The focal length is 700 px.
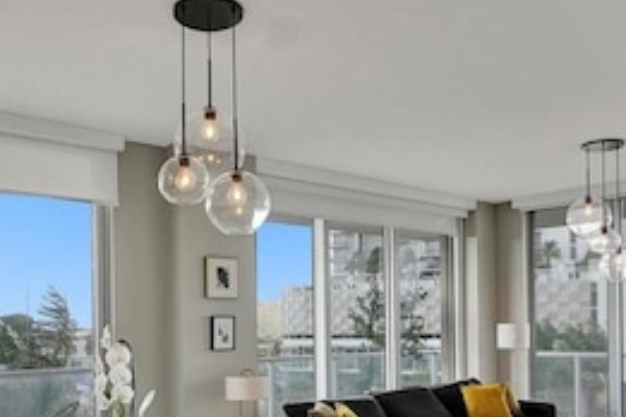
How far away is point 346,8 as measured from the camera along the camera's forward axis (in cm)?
305

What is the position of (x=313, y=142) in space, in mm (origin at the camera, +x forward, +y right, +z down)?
(5227, -13, -443)

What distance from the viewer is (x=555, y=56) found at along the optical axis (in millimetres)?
3662

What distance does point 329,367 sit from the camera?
6374 millimetres

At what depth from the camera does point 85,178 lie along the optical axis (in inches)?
186

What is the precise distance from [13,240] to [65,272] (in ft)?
1.31

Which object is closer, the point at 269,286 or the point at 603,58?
the point at 603,58

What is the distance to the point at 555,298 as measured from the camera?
7564 mm

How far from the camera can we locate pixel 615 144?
5.38m

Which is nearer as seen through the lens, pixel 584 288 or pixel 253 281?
pixel 253 281

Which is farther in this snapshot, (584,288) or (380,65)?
(584,288)

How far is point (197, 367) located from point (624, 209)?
447 centimetres

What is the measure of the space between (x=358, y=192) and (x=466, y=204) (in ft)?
5.47

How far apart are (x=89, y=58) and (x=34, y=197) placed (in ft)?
4.79

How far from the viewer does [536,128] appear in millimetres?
4983

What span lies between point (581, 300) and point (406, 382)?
1978 mm

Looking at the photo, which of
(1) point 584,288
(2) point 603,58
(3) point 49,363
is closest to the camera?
(2) point 603,58

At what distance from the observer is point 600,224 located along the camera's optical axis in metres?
4.69

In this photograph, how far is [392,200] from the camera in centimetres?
698

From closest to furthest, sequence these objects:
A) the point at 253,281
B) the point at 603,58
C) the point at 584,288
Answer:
the point at 603,58, the point at 253,281, the point at 584,288

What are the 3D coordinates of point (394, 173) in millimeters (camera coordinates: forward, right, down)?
(6392, 702, -268)

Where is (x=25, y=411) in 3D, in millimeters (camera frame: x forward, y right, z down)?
(4328, -1872, 1313)

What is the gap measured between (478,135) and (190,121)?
6.70ft
